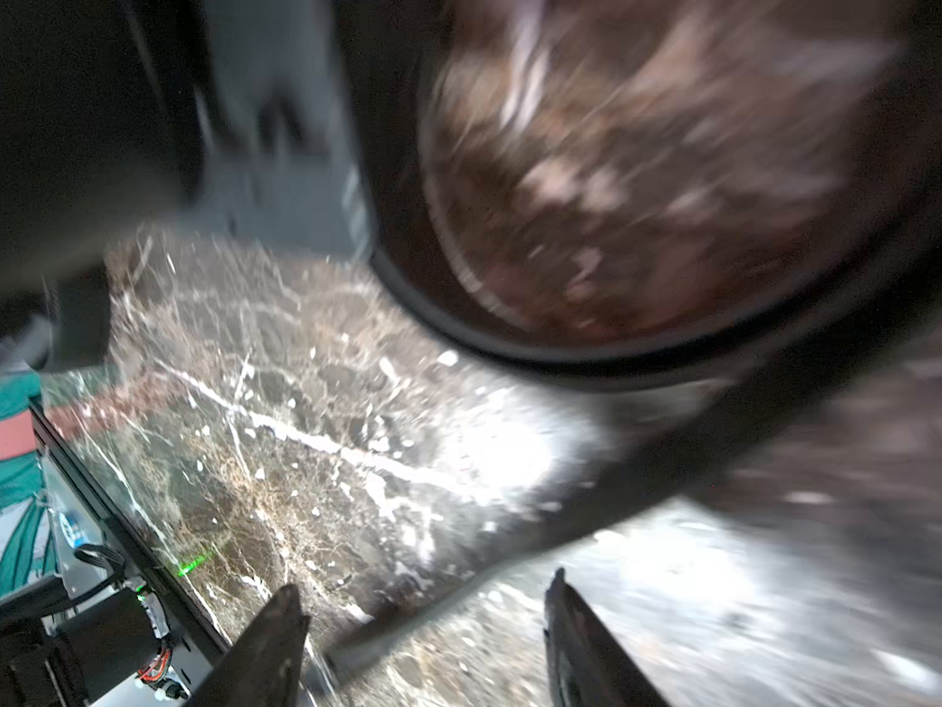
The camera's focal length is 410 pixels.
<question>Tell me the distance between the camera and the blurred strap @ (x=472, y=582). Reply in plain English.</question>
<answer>Close to 158 millimetres.</answer>
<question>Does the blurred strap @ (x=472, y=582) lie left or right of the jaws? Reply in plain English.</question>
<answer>The answer is right.</answer>
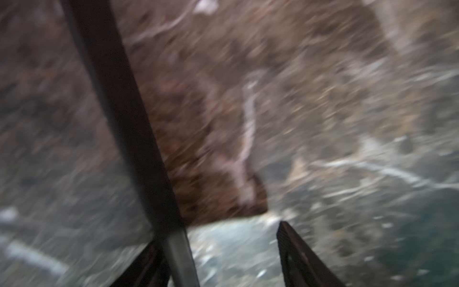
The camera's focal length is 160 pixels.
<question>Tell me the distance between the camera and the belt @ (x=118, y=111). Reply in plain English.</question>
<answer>Close to 80 millimetres.</answer>
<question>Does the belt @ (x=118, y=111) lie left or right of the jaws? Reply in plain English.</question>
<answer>The answer is left.</answer>
